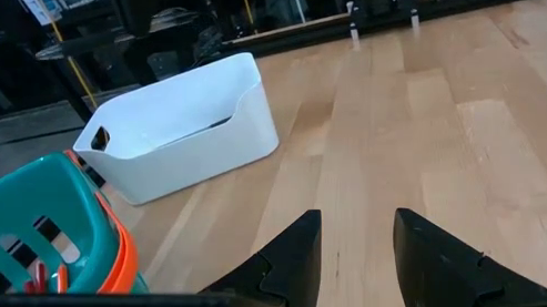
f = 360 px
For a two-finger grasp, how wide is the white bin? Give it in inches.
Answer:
around 7.2 inches
